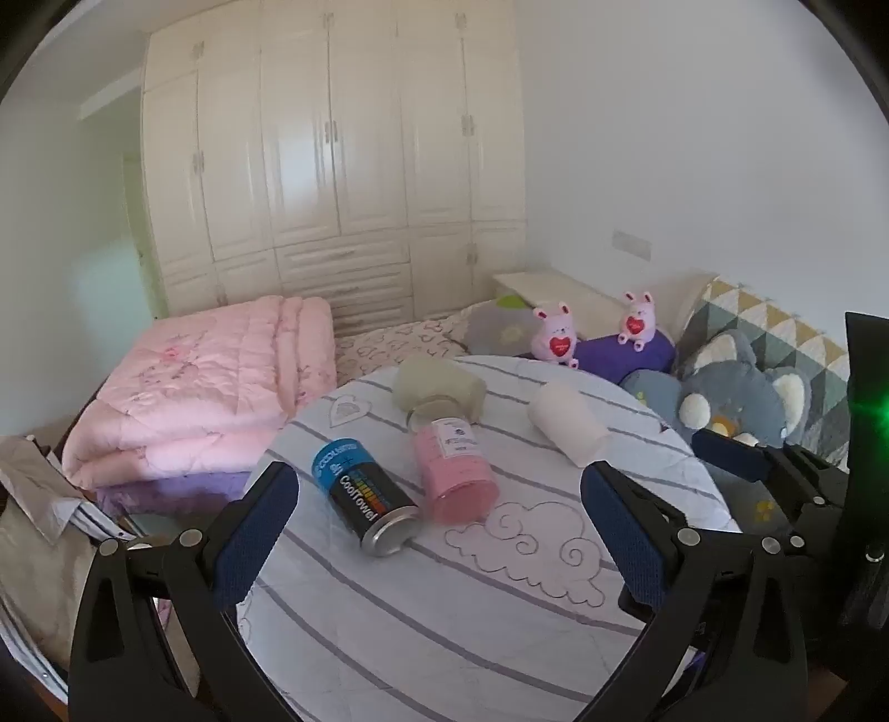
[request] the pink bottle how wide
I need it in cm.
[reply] Approximately 5.9 cm
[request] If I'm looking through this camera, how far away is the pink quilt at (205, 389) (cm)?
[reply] Approximately 79.3 cm
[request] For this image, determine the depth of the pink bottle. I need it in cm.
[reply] Approximately 28.4 cm
